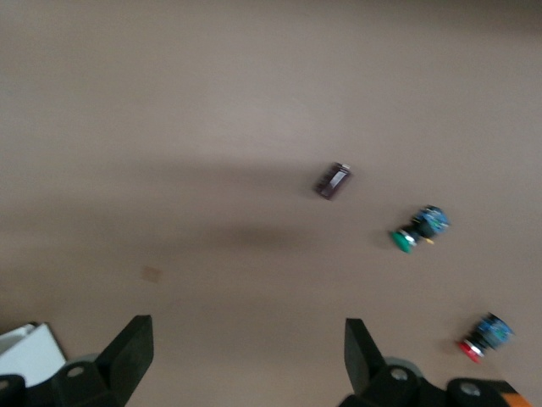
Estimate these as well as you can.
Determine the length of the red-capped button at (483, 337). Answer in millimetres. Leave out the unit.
77
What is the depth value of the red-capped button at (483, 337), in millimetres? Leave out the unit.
524
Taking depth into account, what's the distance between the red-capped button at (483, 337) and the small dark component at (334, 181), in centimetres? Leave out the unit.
35.8
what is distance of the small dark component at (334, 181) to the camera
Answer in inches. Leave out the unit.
18.6
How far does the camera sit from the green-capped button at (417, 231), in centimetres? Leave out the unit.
48.8
